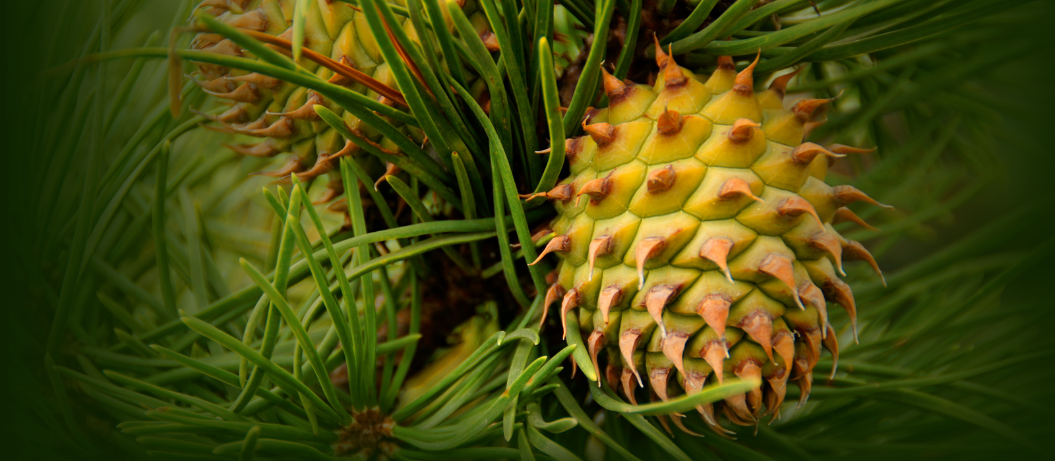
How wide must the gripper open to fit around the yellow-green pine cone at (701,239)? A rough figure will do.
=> Around 7 centimeters across.
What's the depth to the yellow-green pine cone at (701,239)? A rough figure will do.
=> About 14 centimeters.
